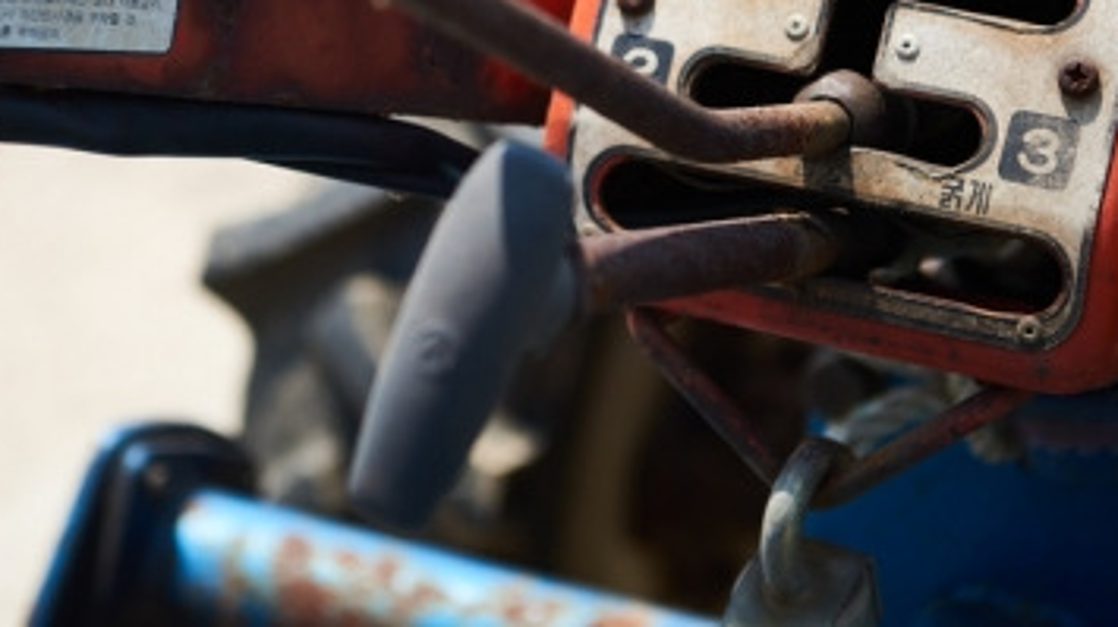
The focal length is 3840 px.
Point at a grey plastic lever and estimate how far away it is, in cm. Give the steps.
Position in the image: (464, 329)
Edges: (379, 524), (543, 152)
Apparent span = √((543 - 379)² + (524 - 152)²) = 407 px
Real span ≈ 8.8 cm
Depth = focal length × real span / apparent span = 3840 × 8.8 / 407 = 83.0 cm
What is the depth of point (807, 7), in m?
1.037
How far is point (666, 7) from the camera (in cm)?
105.3
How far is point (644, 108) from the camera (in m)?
0.906
